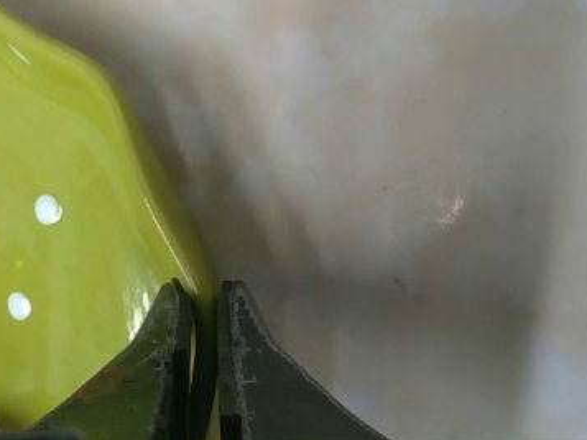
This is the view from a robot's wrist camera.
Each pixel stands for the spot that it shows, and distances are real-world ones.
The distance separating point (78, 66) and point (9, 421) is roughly 8.9 cm.
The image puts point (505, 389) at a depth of 13.7 cm.
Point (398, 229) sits 14.3 cm from the camera.
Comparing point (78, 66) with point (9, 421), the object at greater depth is point (9, 421).
